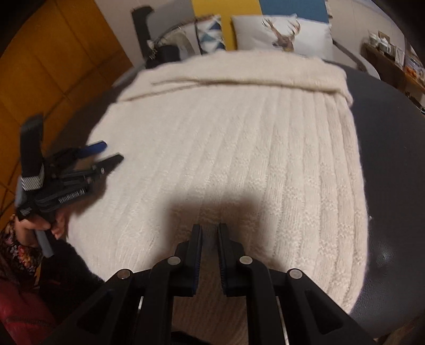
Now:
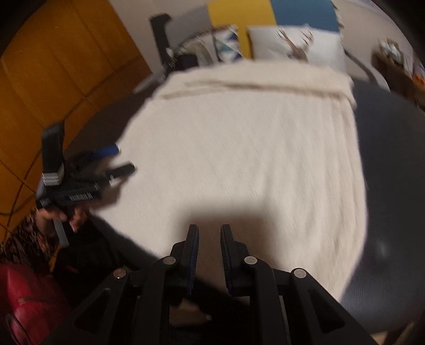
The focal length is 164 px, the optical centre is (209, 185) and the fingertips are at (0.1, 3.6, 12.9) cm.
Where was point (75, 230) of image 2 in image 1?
[57, 239]
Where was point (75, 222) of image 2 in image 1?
[58, 230]
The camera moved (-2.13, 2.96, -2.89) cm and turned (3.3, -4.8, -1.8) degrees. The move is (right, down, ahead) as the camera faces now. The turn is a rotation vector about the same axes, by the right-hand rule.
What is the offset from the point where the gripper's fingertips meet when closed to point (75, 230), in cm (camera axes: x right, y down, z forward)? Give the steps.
In image 1: (57, 239)
Lens distortion: too large to triangulate
Depth ≈ 21.1 cm
Right of the camera ≈ -23.9 cm
Down from the camera ≈ 8.0 cm
Offset = (right, down, depth) − fingertips = (-23.9, 8.0, 21.1) − (0.1, 3.6, 12.9) = (-24.0, 4.4, 8.2) cm
Would closing now pinch that exact spot? no
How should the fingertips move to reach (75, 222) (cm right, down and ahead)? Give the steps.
In image 1: (58, 230)
Lens distortion: too large to triangulate
Depth ≈ 20.9 cm
Right of the camera ≈ -23.2 cm
Down from the camera ≈ 6.4 cm
Offset = (right, down, depth) − fingertips = (-23.2, 6.4, 20.9) − (0.1, 3.6, 12.9) = (-23.3, 2.8, 8.0) cm
Would closing now pinch that exact spot? no
